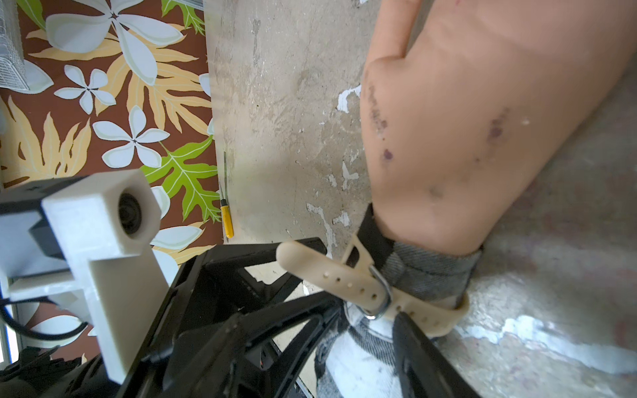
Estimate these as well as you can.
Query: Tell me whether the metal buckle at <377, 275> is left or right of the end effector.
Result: right
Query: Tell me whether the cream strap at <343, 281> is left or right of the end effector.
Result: right
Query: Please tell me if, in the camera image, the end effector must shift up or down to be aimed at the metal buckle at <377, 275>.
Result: up
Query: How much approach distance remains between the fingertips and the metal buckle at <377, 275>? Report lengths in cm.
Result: around 1cm
